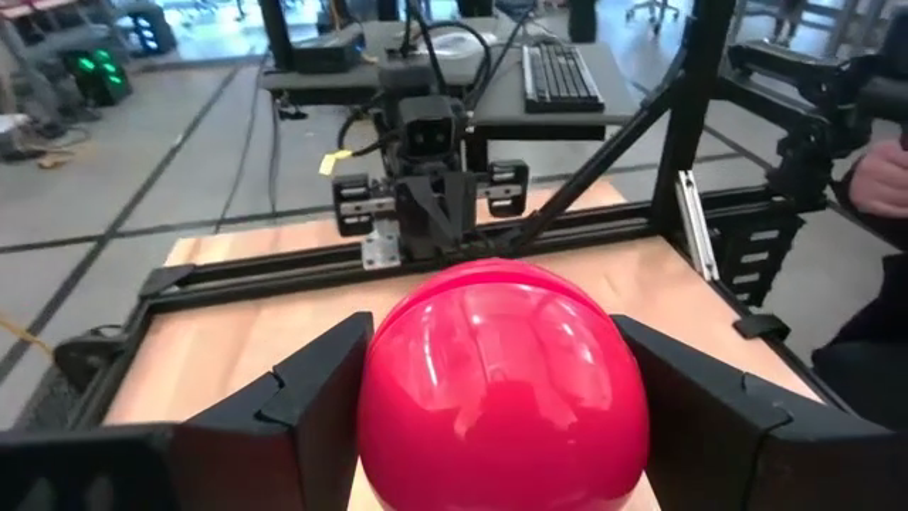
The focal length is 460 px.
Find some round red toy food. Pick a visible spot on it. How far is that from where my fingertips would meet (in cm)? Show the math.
Where the fingertips would meet: pixel (500, 340), depth ≈ 11.0 cm
Round red toy food: pixel (502, 426), depth ≈ 6.9 cm
Ahead = object depth − fingertip depth = 6.9 − 11.0 = -4.1 cm
Right of the fingertips ≈ -0.3 cm
Down from the fingertips ≈ 0.6 cm
Distance = √(ahead² + right² + down²) = √((-4.1)² + (-0.3)² + 0.6²) = 4.2 cm
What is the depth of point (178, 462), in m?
0.04
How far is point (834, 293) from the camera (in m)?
1.79
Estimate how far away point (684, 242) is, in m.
0.66
